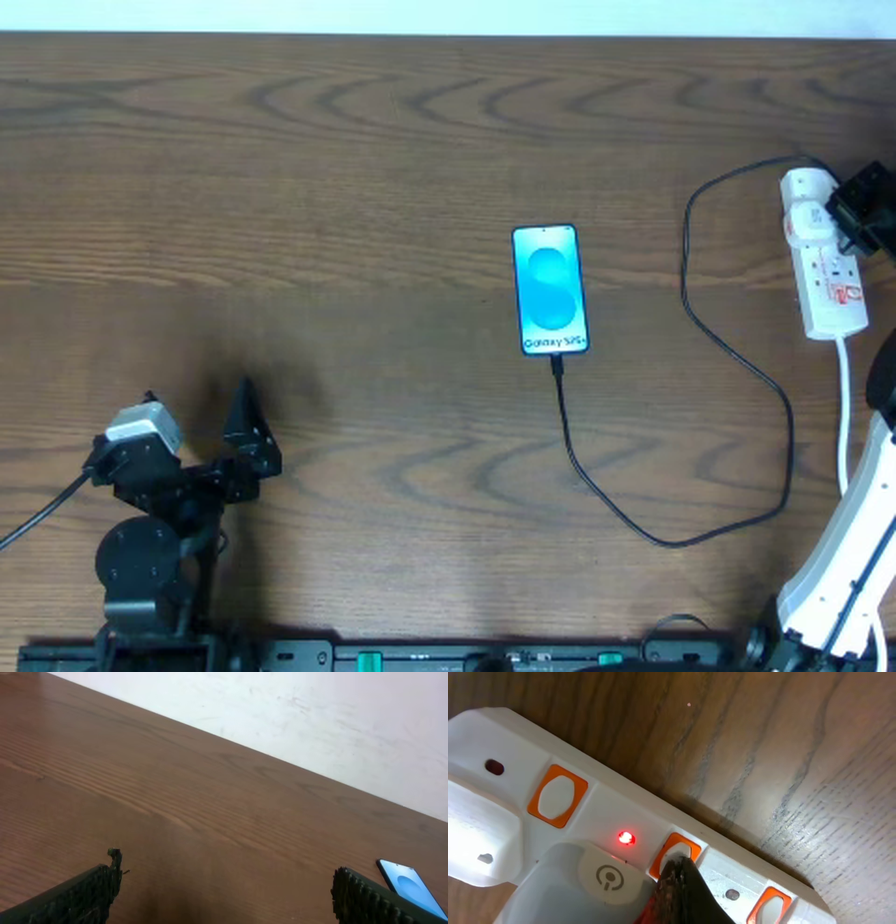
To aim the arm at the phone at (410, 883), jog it 299mm right and 212mm down.
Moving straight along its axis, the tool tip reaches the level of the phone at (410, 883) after 196mm.
